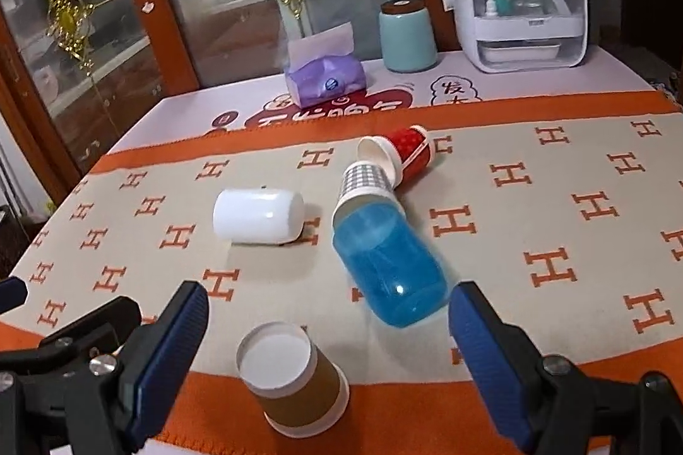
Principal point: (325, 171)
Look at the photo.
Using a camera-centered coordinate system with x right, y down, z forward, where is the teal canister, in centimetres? 14.9, -29.9, 68.6
